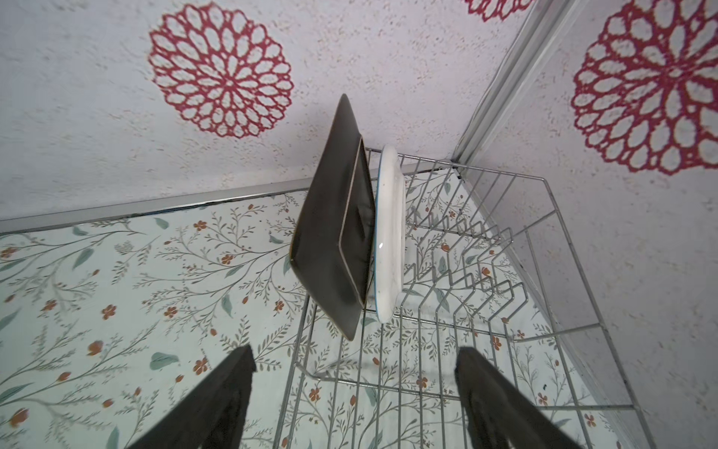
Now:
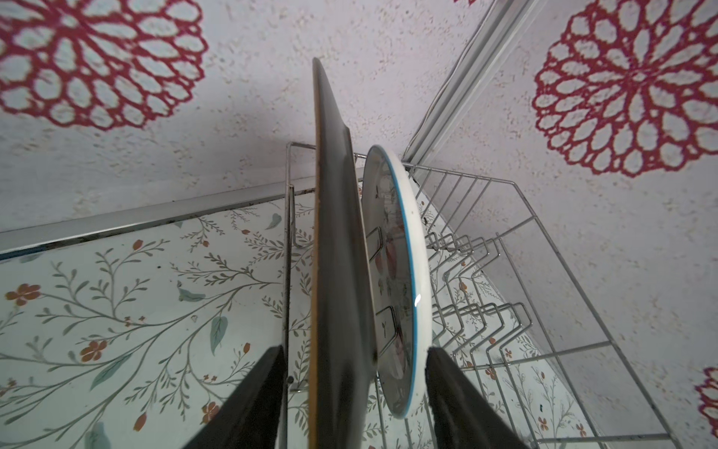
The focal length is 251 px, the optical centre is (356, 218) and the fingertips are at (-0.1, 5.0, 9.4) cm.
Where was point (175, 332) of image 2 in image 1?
[265, 259]
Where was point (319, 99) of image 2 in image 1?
[334, 123]
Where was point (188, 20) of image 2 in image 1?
[283, 72]
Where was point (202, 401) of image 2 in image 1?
[275, 298]
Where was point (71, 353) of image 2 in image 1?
[218, 258]
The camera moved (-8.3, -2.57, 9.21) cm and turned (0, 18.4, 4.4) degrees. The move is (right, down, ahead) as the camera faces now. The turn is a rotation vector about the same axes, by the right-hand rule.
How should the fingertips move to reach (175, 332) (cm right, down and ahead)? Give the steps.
In image 1: (265, 259)
Lens distortion: small
Corrected for the turn = (265, 259) rotated by (0, -18.4, -4.4) degrees = (162, 279)
Disparity in y = 279 - 332 = -53 px
Pixels from centre = 279 - 218 = 61 px
Depth = (focal length * move down - pixels from centre * move ahead) / disparity = (251 * (-2.57) - 61 * 9.21) / (-53) = (-645.07 - 561.81) / (-53) = -1206.88 / (-53) = 22.8 cm
Right of the camera: about -16.5 cm
Down from the camera: about 9.7 cm
From the fingertips = (right, down, depth) - fingertips = (-16.5, 9.7, 22.8) - (-0.1, 5.0, 9.4) = (-16.4, 4.7, 13.4) cm
Is that point where the fingertips would close? no
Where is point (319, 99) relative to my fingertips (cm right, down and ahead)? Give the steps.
In image 1: (334, 123)
Lens distortion: small
Corrected for the turn = (334, 123) rotated by (0, -18.4, -4.4) degrees = (239, 120)
Disparity in x = 239 - 319 = -80 px
Pixels from centre = 239 - 356 = -117 px
Depth = (focal length * move right - pixels from centre * move ahead) / disparity = (251 * (-8.3) - (-117) * 9.21) / (-80) = (-2083.3 - (-1077.57)) / (-80) = -1005.73 / (-80) = 12.6 cm
Right of the camera: about -1.8 cm
Down from the camera: about -5.6 cm
From the fingertips = (right, down, depth) - fingertips = (-1.8, -5.6, 12.6) - (-0.1, 5.0, 9.4) = (-1.7, -10.6, 3.2) cm
Is that point where the fingertips would close? no
